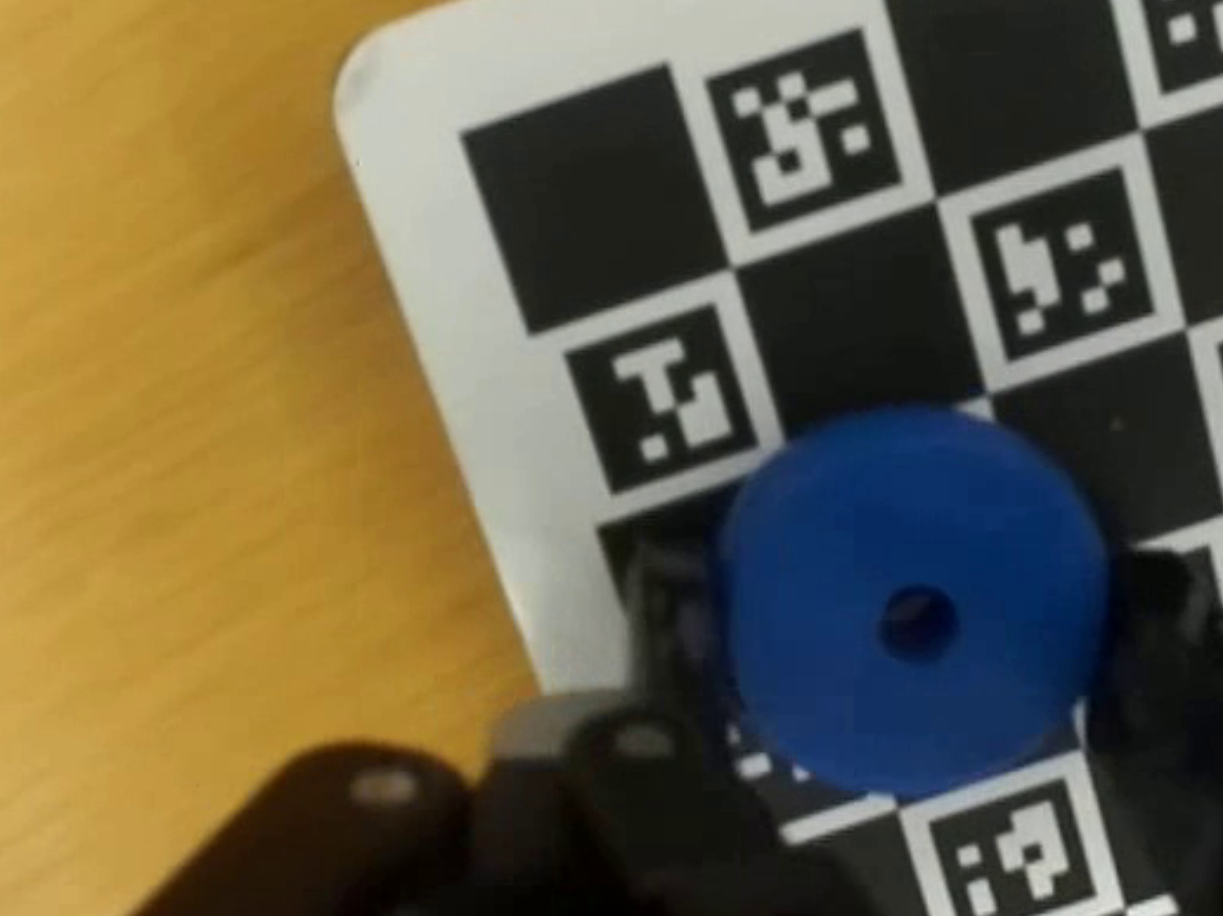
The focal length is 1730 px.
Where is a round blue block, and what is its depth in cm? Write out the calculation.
Position in the image: (909, 545)
Opposite edges: (890, 410), (939, 788)
Size in pixels = √((939 - 890)² + (788 - 410)²) = 381 px
Physical size ≈ 3.7 cm
Distance = focal length · physical size / size in pixels = 1730 · 3.7 / 381 = 16.8 cm
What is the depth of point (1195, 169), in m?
0.163
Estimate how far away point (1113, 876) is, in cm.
18.3
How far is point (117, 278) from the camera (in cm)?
17.8
